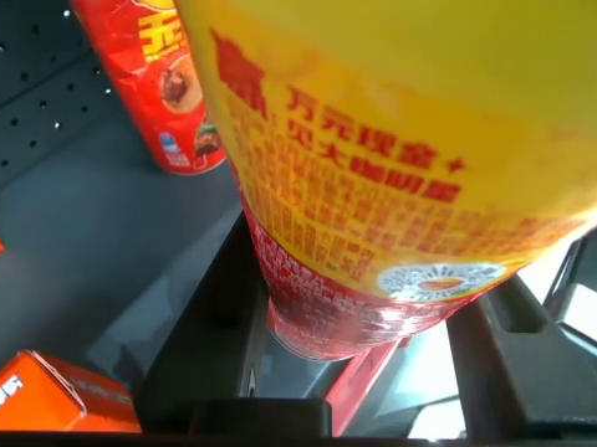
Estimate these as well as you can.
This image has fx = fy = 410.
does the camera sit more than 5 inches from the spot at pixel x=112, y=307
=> Yes
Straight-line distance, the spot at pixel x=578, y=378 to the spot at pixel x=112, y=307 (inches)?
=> 10.5 inches
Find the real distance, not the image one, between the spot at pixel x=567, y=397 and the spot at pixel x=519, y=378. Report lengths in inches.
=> My estimate is 0.3 inches.
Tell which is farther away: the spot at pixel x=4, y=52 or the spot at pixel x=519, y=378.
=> The spot at pixel x=4, y=52 is the farther one.
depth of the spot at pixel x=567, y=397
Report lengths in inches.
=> 2.5 inches.
